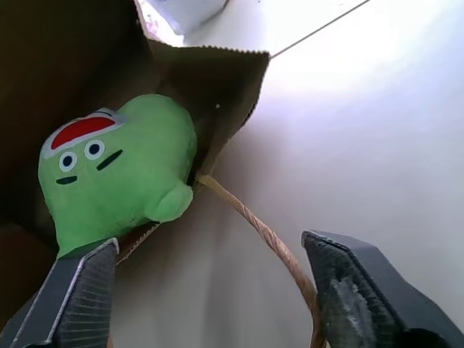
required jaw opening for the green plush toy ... 86 mm.
